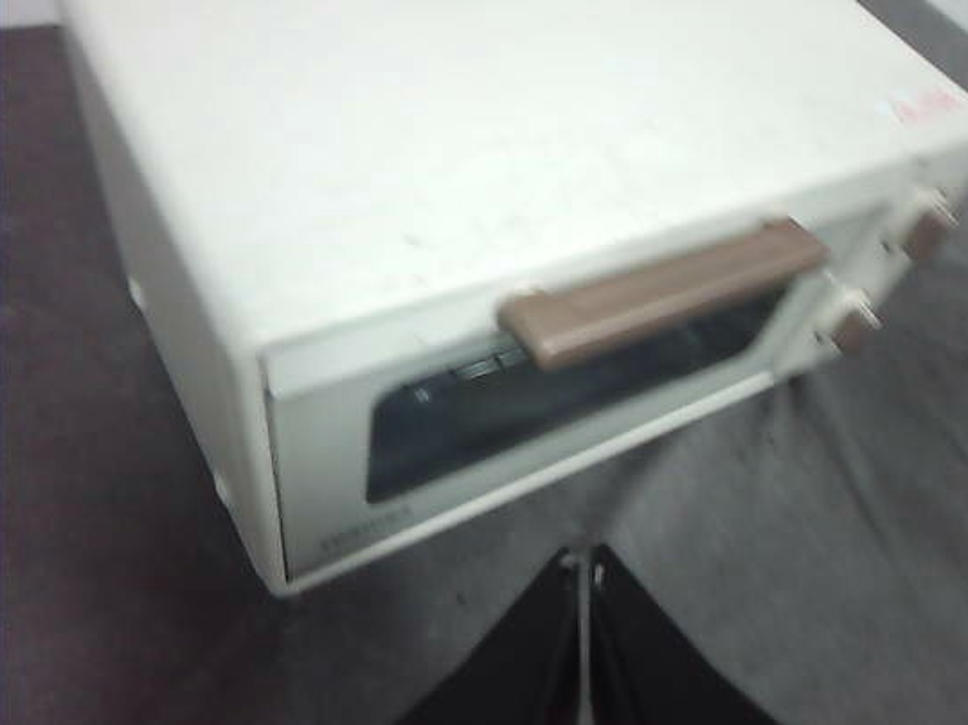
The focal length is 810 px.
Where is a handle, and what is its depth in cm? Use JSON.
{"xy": [565, 328], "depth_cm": 26.5}
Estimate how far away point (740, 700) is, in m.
0.077
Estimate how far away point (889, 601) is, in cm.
46.0
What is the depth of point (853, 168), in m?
0.346
